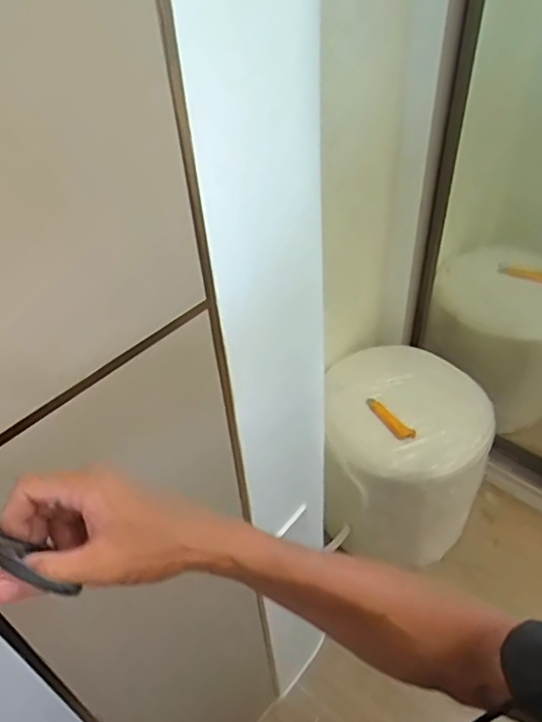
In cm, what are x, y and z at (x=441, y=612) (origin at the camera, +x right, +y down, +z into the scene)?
(12.2, 18.0, 40.4)

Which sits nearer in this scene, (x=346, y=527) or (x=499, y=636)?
(x=499, y=636)

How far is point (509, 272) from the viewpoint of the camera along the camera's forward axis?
1.68 meters

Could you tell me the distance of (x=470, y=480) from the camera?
4.383 ft

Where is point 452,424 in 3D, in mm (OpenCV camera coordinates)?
(433, 151, 1350)

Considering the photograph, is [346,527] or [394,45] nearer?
[394,45]

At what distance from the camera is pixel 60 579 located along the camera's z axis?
318mm

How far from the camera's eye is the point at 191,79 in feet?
2.15

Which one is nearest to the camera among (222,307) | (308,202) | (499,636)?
(499,636)

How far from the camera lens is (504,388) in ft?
5.99

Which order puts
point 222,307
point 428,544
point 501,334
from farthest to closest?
point 501,334 → point 428,544 → point 222,307

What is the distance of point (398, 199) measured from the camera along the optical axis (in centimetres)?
126.0

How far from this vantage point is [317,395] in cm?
91.2

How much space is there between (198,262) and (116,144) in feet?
0.38

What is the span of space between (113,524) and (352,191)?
108.1 centimetres

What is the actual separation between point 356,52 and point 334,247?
18.10 inches

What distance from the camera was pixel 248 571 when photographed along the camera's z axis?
0.37m

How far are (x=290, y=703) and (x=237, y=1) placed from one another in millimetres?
1318

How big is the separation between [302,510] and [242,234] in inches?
19.01

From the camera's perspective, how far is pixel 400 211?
1291 mm

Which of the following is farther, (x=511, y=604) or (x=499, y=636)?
(x=511, y=604)

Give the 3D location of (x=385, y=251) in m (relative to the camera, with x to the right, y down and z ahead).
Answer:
(0.282, -0.269, 1.390)

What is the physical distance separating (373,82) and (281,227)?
49.4cm
